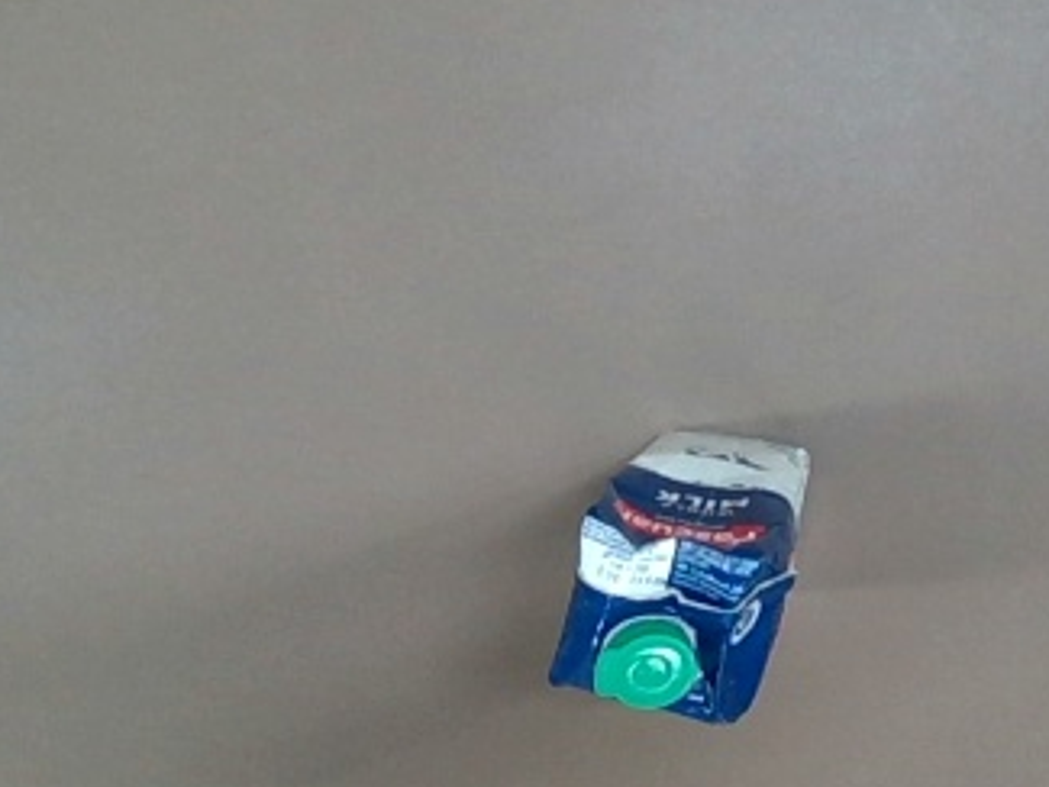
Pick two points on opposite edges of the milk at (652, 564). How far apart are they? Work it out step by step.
Actual size ≈ 7.8 cm
Opposite edges: (578, 549), (790, 592)
Apparent size = √((790 - 578)² + (592 - 549)²) = 216 px
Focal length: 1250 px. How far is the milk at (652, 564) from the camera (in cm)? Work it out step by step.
Distance = focal length × actual size / apparent size = 1250 × 7.8 / 216 = 45.1 cm
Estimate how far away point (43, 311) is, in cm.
61.3
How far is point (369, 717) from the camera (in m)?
0.635
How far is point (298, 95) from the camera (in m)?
0.597
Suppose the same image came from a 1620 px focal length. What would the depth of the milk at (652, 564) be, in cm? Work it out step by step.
Distance = focal length × actual size / apparent size = 1620 × 7.8 / 216 = 58.5 cm
